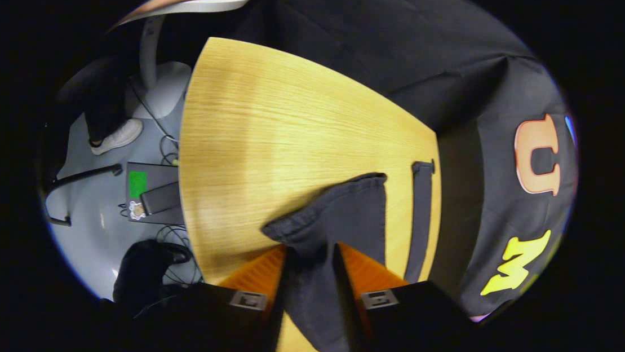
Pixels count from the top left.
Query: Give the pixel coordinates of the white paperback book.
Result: Not in frame
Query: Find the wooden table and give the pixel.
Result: [271, 138]
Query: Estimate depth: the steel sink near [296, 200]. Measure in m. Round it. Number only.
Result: Not in frame
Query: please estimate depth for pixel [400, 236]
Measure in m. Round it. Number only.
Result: 0.30
